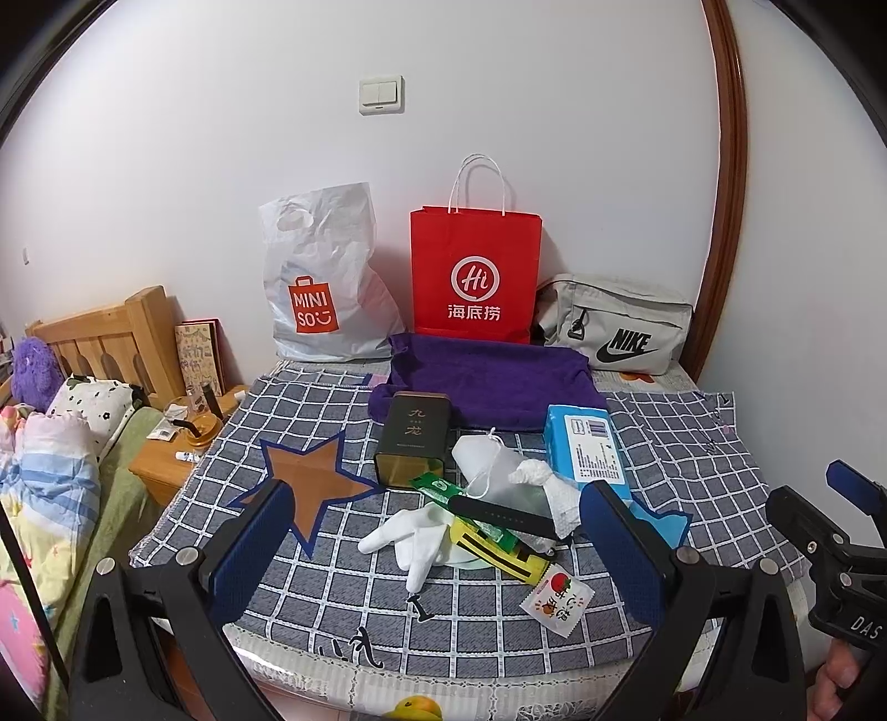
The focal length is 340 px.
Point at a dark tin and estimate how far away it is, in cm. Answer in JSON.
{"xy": [413, 438], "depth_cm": 38.8}
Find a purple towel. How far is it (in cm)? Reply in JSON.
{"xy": [488, 383], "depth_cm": 58.7}
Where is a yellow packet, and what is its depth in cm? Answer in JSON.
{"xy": [499, 552], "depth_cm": 29.8}
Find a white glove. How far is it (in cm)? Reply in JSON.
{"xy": [413, 541], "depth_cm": 30.4}
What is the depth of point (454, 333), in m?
0.652
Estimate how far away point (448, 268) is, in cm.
57.9
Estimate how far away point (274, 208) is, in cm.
46.1
